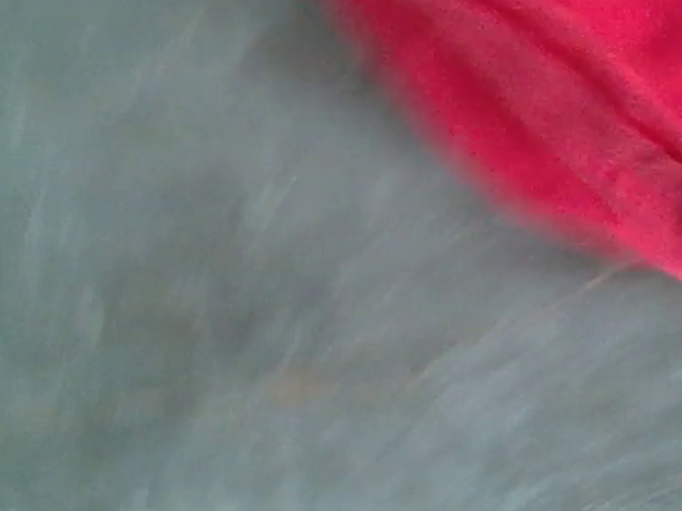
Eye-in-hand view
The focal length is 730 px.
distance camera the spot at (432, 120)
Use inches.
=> Its depth is about 9.1 inches.
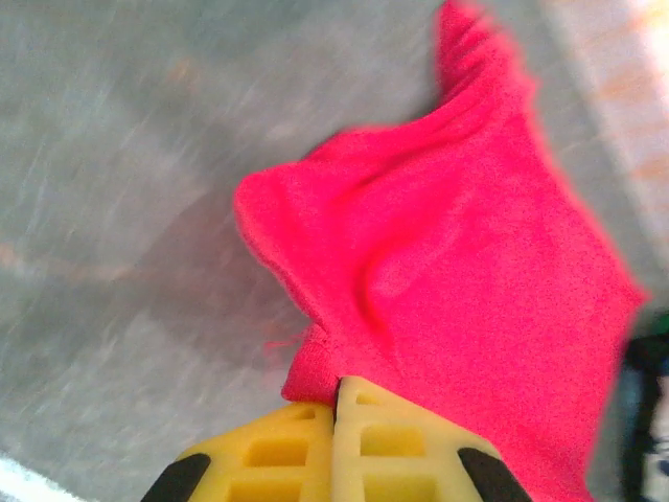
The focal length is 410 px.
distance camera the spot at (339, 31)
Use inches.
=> Its depth is about 13.1 inches.
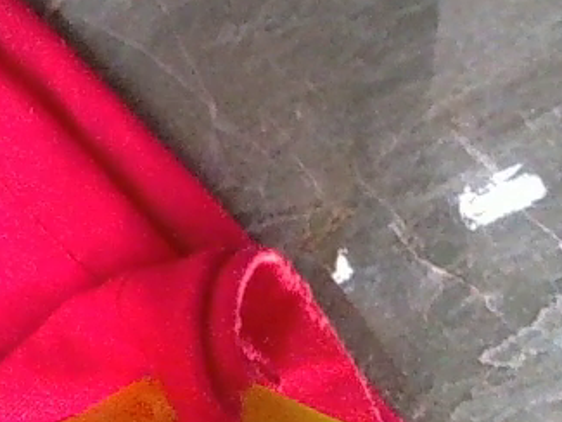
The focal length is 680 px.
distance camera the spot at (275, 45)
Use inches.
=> Its depth is about 3.4 inches.
